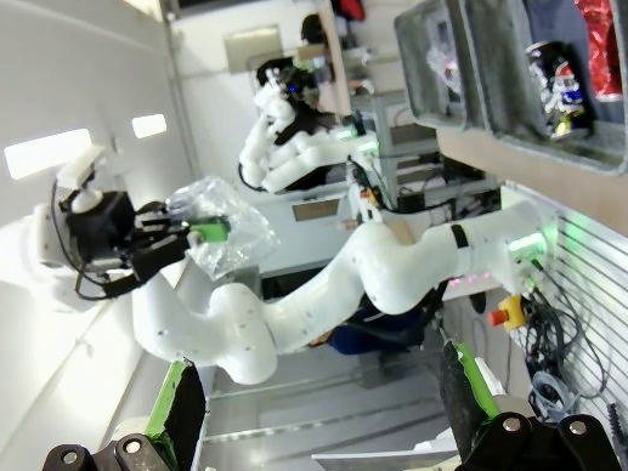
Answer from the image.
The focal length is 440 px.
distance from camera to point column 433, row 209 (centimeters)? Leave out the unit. 243.4
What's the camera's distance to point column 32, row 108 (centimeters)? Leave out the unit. 219.9
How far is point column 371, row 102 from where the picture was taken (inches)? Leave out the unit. 88.8
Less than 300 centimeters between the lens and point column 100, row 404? Yep.
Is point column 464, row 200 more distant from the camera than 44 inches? Yep.
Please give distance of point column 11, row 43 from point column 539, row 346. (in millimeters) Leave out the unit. 2861
